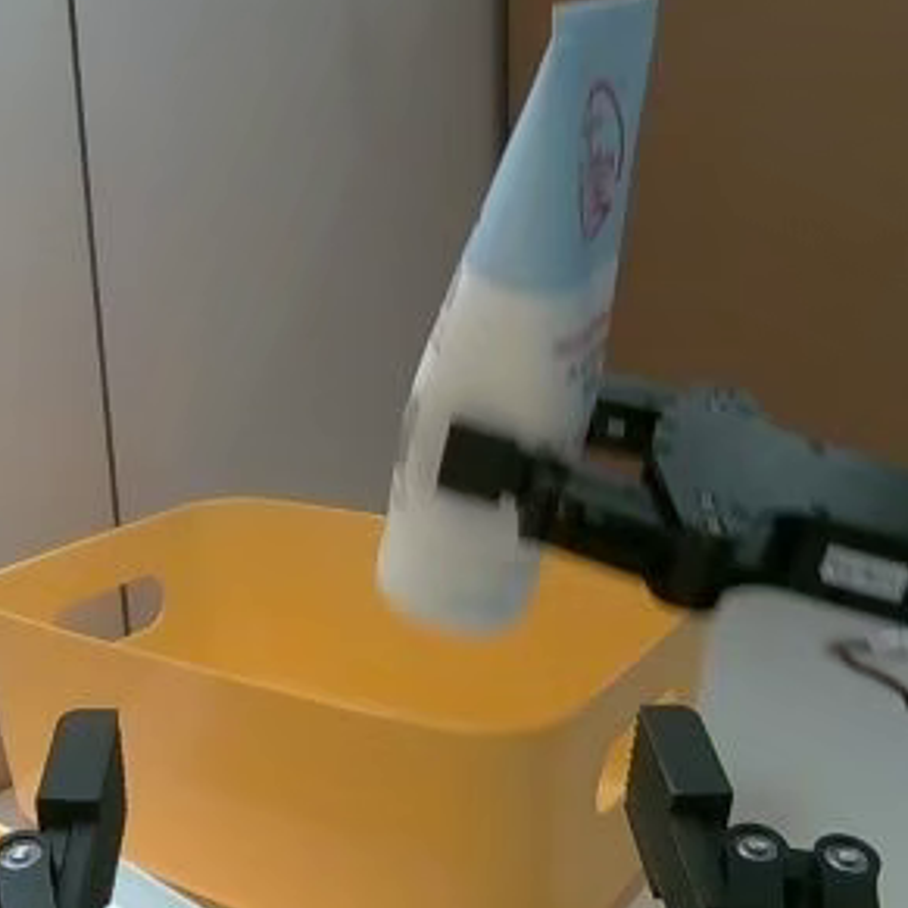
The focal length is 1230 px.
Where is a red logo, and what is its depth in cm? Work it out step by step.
Location: (600, 166)
Edges: (597, 233), (607, 83)
Size in pixels = sqrt((607 - 597)^2 + (233 - 83)^2) = 150 px
Actual size ≈ 3.5 cm
Depth = focal length * actual size / size in pixels = 1230 * 3.5 / 150 = 28.7 cm
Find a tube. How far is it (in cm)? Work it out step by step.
Location: (510, 363)
Edges: (454, 279), (606, 324)
Size in pixels = sqrt((606 - 454)^2 + (324 - 279)^2) = 159 px
Actual size ≈ 4.1 cm
Depth = focal length * actual size / size in pixels = 1230 * 4.1 / 159 = 31.7 cm
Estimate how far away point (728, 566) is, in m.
0.303
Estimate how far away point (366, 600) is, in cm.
66.0
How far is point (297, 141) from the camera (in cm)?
75.9
